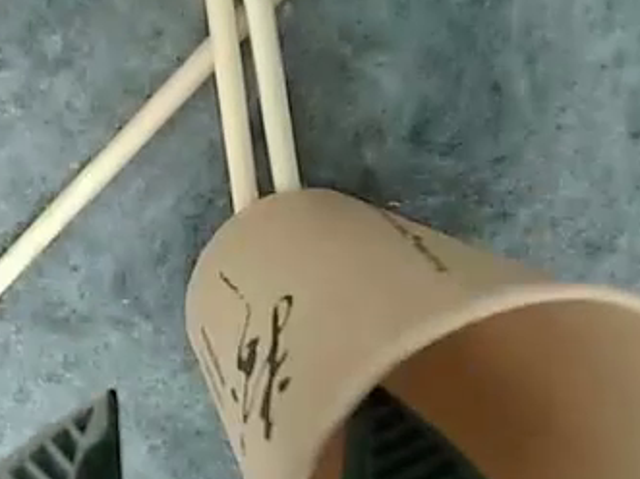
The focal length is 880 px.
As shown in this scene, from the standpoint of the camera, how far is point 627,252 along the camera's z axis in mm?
218

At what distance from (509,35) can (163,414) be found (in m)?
0.118

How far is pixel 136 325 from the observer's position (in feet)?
0.677

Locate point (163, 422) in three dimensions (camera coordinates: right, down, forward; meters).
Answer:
(-0.039, 0.046, 0.217)

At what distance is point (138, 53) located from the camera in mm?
182

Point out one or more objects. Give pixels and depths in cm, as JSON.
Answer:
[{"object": "wooden chopsticks", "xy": [256, 28], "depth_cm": 18.5}]

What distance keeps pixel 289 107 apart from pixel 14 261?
72 mm

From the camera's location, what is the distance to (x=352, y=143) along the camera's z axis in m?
0.199

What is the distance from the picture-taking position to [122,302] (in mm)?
203

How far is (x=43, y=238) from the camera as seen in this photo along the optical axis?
195 mm

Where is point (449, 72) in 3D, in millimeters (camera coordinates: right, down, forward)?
(27, -35, 196)

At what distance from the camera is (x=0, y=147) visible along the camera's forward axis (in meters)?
0.186

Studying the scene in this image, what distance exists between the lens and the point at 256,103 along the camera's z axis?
191 millimetres

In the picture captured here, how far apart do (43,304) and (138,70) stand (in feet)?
0.196
